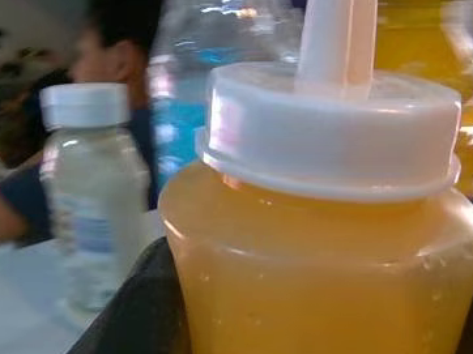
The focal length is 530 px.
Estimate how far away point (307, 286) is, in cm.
6.0
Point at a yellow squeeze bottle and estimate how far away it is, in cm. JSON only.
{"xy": [425, 42], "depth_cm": 14.0}
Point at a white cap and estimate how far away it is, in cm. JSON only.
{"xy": [88, 105], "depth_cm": 27.0}
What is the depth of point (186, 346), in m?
0.070
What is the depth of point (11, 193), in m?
0.830
